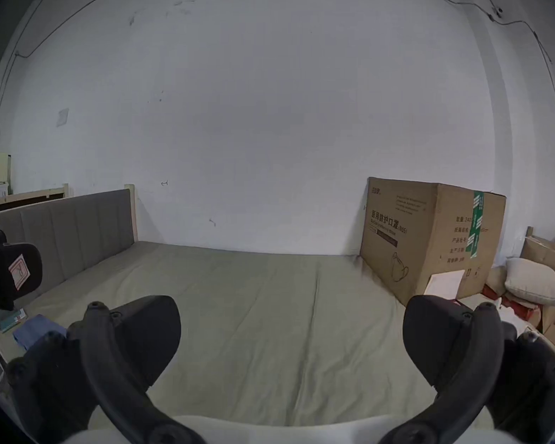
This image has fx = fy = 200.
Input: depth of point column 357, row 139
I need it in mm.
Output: 1044
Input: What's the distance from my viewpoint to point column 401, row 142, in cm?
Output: 103.1
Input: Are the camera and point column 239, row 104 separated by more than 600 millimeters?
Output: yep
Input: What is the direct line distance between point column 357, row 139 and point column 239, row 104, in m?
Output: 0.723
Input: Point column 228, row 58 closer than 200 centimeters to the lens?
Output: yep
